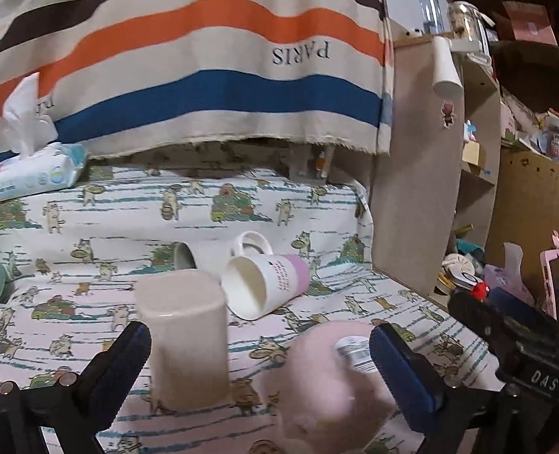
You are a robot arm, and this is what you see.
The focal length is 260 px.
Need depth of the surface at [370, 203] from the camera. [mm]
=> About 547mm.
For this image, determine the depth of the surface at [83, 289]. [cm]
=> About 30cm.
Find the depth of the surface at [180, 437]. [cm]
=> About 14cm.
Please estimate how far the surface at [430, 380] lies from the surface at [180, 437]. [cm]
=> About 18cm.
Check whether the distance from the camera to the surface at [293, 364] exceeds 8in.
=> Nope.
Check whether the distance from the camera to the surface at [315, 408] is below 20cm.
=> Yep.
